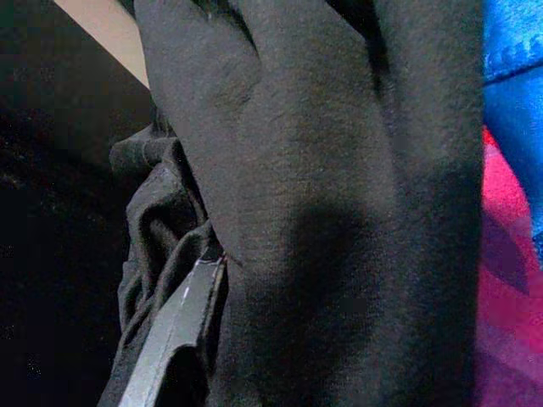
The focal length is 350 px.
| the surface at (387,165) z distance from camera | 7 cm. |
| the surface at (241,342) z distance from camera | 8 cm. |
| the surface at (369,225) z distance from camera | 7 cm. |
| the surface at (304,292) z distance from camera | 7 cm. |
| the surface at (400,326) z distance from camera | 6 cm. |
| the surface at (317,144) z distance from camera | 6 cm. |
